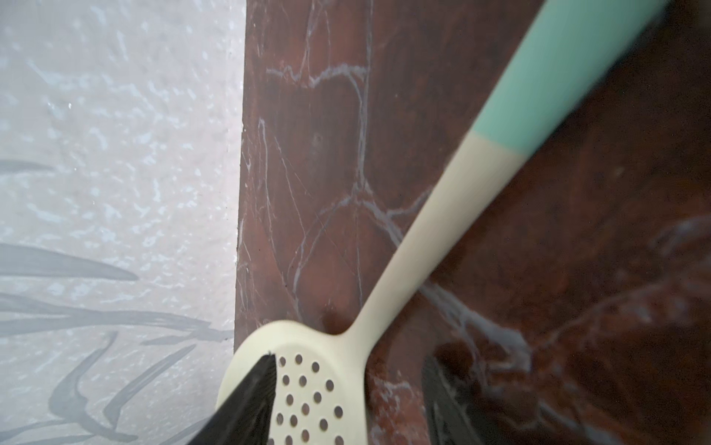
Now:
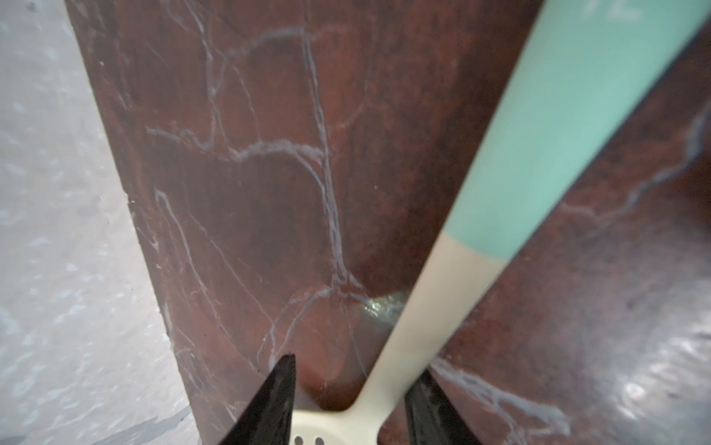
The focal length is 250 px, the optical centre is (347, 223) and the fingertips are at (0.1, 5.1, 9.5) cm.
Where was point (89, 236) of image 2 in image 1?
[213, 155]
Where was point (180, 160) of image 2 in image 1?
[279, 91]
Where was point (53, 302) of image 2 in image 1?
[180, 192]
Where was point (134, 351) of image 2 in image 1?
[213, 257]
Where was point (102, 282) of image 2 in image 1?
[210, 191]
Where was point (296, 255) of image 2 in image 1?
[332, 166]
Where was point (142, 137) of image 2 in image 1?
[262, 76]
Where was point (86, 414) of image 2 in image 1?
[172, 287]
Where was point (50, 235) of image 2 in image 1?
[193, 144]
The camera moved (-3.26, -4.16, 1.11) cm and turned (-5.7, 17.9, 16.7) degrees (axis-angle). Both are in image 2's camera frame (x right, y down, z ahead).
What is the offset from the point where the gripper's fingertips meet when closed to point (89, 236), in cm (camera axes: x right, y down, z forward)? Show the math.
Match in image 1: (213, 155)
Lens distortion: small, but non-square pixels can throw off triangulation
Depth by eye ≈ 17.0 cm
Right of the camera = (x − centre x) × depth / focal length = (89 − 347) × 17.0 / 250 = -17.5 cm
Down from the camera = (y − centre y) × depth / focal length = (236 − 223) × 17.0 / 250 = 0.9 cm
Offset = (right, down, depth) − fingertips = (-17.5, 0.9, 17.0) − (0.1, 5.1, 9.5) = (-17.6, -4.2, 7.5) cm
If I closed now, would that point be between the fingertips? no
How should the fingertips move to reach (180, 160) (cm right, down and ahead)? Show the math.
Match in image 1: (279, 91)
Lens distortion: small, but non-square pixels can throw off triangulation
Depth by eye ≈ 11.4 cm
Right of the camera ≈ -7.6 cm
Down from the camera ≈ -2.7 cm
Offset = (right, down, depth) − fingertips = (-7.6, -2.7, 11.4) − (0.1, 5.1, 9.5) = (-7.7, -7.8, 1.9) cm
If I closed now, would that point be between the fingertips? no
